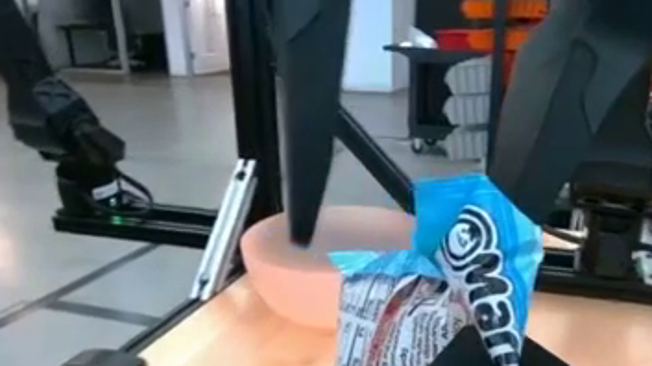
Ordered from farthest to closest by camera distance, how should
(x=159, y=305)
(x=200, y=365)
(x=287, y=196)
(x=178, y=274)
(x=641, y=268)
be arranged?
(x=178, y=274) > (x=159, y=305) > (x=641, y=268) > (x=200, y=365) > (x=287, y=196)

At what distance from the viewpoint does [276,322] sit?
52.6 cm

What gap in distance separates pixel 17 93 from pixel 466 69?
7.285 ft

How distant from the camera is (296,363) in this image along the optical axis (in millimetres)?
461

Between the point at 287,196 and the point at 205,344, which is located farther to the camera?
the point at 205,344

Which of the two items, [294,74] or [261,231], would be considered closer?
[294,74]

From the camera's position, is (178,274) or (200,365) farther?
(178,274)

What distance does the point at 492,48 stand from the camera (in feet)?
8.268

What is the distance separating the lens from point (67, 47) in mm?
5719

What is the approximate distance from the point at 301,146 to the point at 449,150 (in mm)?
2777

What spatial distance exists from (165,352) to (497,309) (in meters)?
0.440

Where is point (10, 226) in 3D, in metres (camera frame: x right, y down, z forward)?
(-1.613, 0.241, 3.402)

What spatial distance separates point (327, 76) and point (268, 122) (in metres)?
0.516

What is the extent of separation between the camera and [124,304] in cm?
244.5

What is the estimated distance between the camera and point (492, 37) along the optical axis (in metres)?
2.517

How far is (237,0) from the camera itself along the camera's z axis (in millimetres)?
594

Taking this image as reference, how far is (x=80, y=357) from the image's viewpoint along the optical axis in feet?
1.555

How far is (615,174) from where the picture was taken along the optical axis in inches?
19.35

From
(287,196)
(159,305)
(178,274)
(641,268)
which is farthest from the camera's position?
(178,274)

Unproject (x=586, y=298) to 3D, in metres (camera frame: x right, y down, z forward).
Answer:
(0.248, 0.109, 0.531)

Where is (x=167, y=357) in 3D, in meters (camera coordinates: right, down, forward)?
(-0.121, 0.137, 0.480)

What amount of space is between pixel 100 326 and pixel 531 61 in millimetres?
2367

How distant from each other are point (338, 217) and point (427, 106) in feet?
10.658
